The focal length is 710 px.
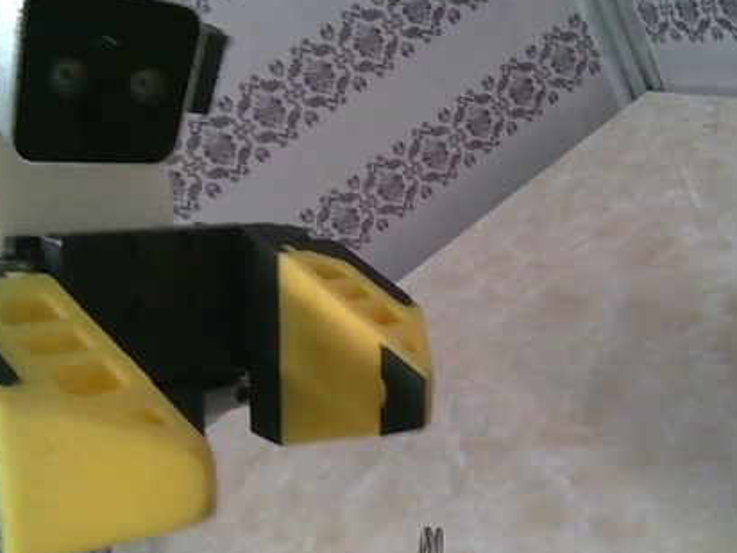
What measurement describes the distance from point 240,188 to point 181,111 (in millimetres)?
534

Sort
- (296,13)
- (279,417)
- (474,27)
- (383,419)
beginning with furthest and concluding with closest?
(474,27) → (296,13) → (279,417) → (383,419)

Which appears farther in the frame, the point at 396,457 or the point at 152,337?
the point at 396,457

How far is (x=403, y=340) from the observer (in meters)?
0.18

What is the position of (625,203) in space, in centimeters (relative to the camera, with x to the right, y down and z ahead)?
(22.4, -6.4, 60.4)

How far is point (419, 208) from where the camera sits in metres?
0.78

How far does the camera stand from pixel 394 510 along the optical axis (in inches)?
18.06

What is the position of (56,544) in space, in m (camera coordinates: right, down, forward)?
(-0.054, 0.046, 0.122)

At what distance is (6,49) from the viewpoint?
162 millimetres

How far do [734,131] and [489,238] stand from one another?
23.8 centimetres

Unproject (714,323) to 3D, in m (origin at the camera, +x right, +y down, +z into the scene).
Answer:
(0.219, 0.029, 0.426)

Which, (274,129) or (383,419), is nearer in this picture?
(383,419)

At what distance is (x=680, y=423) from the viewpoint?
0.38 meters

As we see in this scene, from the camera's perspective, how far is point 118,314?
188mm

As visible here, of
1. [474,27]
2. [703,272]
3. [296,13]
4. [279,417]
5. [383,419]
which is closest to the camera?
[383,419]

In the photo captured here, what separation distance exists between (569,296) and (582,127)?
33.8cm

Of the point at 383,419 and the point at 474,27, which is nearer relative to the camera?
the point at 383,419

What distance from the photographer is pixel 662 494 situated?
13.70 inches

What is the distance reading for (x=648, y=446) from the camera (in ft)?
1.24

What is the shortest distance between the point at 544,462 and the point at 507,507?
36 millimetres

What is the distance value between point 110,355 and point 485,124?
2.253 ft

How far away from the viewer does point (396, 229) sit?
0.78 m

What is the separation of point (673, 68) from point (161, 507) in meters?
0.78
